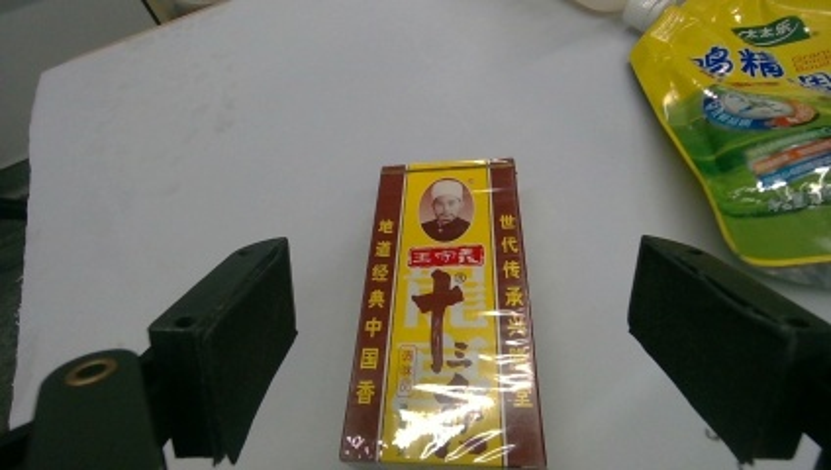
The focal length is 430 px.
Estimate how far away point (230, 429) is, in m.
0.070
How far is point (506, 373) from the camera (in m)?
0.130
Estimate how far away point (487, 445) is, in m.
0.120
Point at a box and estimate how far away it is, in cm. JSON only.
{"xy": [441, 406], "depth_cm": 12.7}
